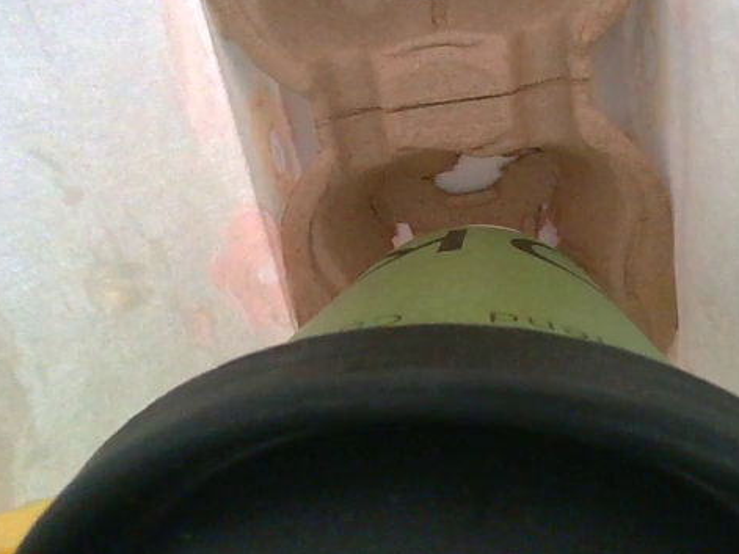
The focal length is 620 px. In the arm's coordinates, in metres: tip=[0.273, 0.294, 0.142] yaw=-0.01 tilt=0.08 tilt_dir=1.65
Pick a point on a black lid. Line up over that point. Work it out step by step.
Black lid: at (415, 484)
Where the gripper would land: (446, 240)
Error right in the image ≈ -0.002 m
Error up in the image ≈ 0.028 m (as if seen from straight overhead; perspective puts the point's pixel below the landing spot)
Image right, in the arm's axes = (cos(yaw), sin(yaw)) = (cos(-0.01), sin(-0.01)) = (1.000, -0.010)
Image up, in the arm's axes = (-sin(yaw), cos(yaw)) = (0.010, 1.000)
Move = error right · image right + error up · image up = -0.002 · (1.000, -0.010) + 0.028 · (0.010, 1.000) = (-0.002, 0.028) m
Goal = tip + move = (0.273, 0.294) + (-0.002, 0.028) = (0.271, 0.322) m
Distance to move = √((-0.002)² + 0.028²) = 0.028 m
Lined up to begin with (within 0.02 m)? 0.028 ≥ 0.02, so no
